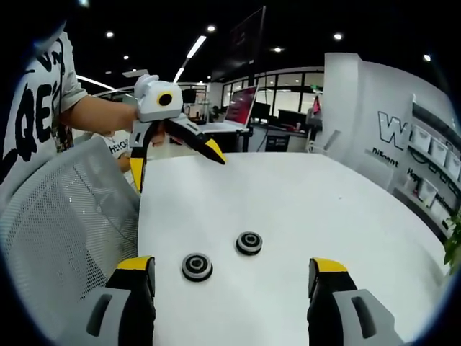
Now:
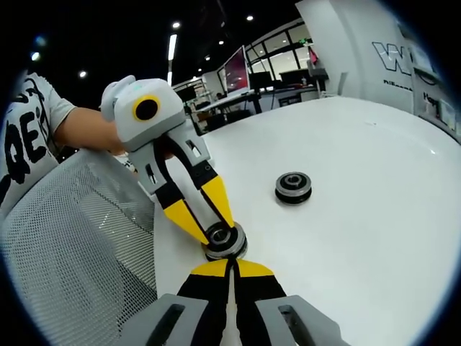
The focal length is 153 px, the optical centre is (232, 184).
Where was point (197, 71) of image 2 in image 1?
[205, 78]
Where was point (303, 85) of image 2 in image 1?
[296, 129]
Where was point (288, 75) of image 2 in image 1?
[286, 114]
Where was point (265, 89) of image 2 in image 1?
[259, 120]
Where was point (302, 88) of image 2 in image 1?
[293, 132]
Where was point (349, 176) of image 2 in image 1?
[293, 244]
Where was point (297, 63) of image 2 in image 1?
[299, 105]
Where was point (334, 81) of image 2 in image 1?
[326, 135]
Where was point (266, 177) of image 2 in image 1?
[232, 226]
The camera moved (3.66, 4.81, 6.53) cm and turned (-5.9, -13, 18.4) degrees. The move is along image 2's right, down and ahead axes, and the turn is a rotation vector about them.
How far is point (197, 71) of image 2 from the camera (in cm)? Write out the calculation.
Same point in image 1: (205, 78)
Lens distortion: too large to triangulate
Depth by eye: about 366.2 cm
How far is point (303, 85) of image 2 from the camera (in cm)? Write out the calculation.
Same point in image 1: (296, 129)
Lens distortion: too large to triangulate
Depth by eye: about 175.5 cm
